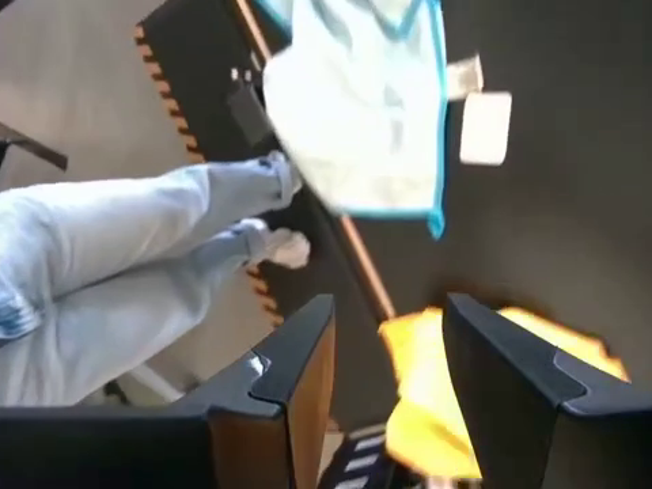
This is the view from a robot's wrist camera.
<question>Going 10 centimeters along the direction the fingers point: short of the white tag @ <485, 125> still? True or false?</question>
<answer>true</answer>
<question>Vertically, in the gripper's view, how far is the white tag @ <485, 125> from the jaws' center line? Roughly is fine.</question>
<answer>up by 2 centimeters</answer>
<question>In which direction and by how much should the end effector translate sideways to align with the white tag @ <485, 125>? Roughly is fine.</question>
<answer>right by 9 centimeters</answer>
